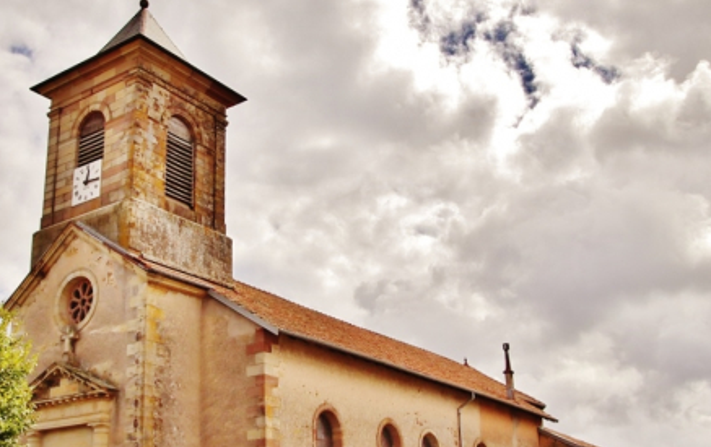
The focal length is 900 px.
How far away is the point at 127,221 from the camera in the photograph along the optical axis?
72.0ft

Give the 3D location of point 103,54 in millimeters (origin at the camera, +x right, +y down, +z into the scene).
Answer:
(-6763, -4534, 24027)

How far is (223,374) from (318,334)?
3.80 meters

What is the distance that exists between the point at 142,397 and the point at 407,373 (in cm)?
851

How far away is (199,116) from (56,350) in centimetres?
768

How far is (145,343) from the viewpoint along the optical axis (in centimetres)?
2032

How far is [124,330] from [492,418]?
49.5 feet

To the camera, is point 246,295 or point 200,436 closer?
point 200,436

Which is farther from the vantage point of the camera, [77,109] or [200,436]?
[77,109]

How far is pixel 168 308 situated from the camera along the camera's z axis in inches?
832

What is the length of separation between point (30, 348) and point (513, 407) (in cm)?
1798

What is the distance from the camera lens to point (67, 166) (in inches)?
958

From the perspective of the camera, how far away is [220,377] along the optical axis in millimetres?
21043

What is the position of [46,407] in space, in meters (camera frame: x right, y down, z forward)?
(-7.38, 4.39, 21.14)

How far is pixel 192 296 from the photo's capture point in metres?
21.9

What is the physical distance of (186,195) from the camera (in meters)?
24.4

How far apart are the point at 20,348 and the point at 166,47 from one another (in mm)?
10348

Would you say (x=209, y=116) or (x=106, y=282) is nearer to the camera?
(x=106, y=282)

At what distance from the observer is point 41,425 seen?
69.0ft

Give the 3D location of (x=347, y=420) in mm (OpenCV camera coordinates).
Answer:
(-214, 5039, 23052)

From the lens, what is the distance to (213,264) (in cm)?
2421
